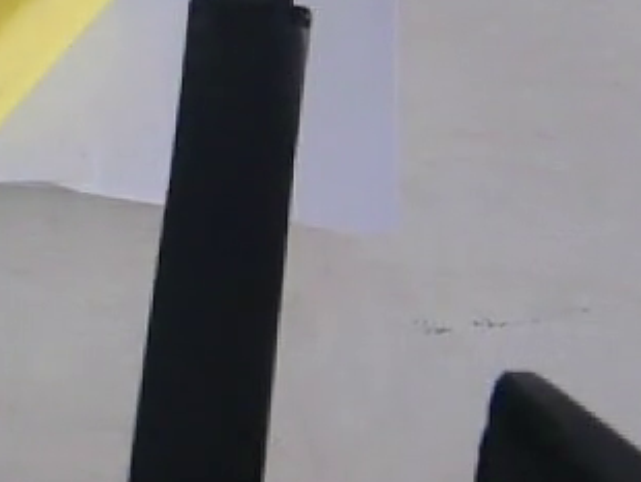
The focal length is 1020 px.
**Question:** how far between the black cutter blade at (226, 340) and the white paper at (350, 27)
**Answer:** approximately 154 mm

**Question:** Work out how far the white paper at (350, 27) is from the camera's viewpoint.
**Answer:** approximately 279 mm

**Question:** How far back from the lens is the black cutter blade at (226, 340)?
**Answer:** approximately 144 mm

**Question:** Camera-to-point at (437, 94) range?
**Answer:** approximately 317 mm

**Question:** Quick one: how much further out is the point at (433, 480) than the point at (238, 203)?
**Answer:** approximately 176 mm

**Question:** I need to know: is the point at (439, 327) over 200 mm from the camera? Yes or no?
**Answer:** yes

